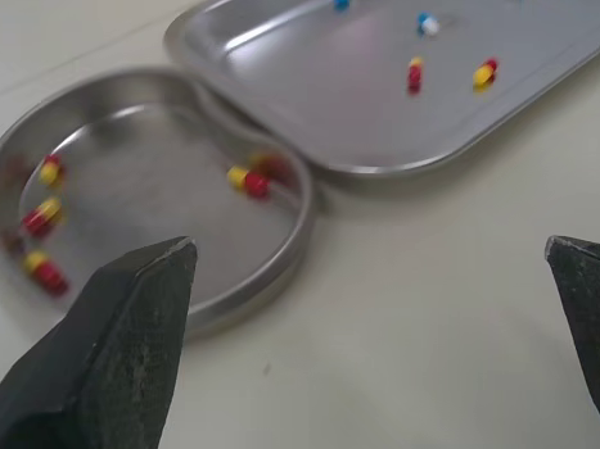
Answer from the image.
farther object (the surface at [63, 143] | the surface at [287, 13]): the surface at [287, 13]
spatial distance the surface at [319, 394] to the surface at [211, 136]: 14.5 centimeters
more distant of the surface at [319, 394] / the surface at [112, 284]: the surface at [319, 394]
deeper of the surface at [319, 262] and the surface at [123, 421]: the surface at [319, 262]
depth at the surface at [211, 136]: 25.6 centimeters
